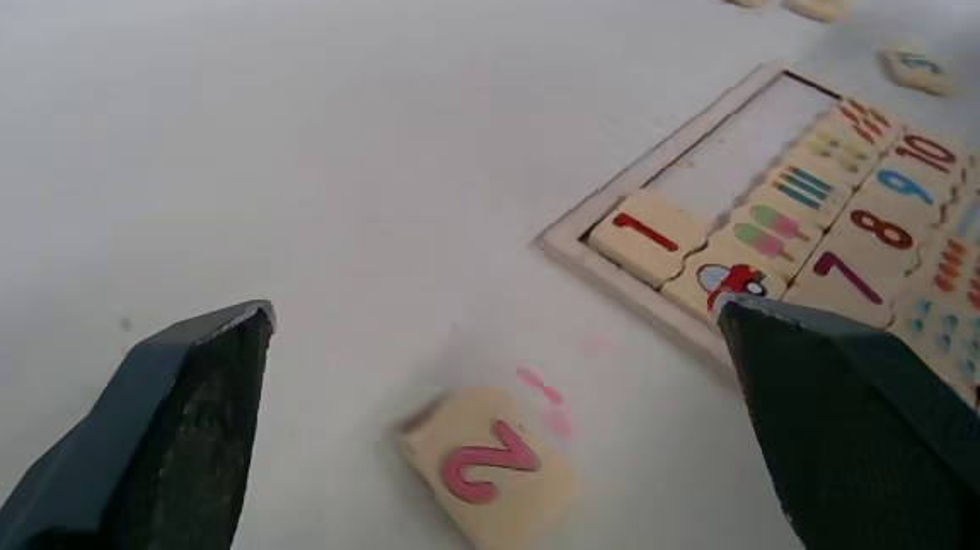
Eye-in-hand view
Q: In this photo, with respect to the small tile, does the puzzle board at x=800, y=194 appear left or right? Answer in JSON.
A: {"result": "right"}
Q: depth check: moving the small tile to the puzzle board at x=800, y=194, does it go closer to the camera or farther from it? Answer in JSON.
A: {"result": "farther"}
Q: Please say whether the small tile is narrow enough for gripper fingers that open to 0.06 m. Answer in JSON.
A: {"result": true}
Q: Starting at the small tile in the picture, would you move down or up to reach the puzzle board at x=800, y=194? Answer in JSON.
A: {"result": "up"}
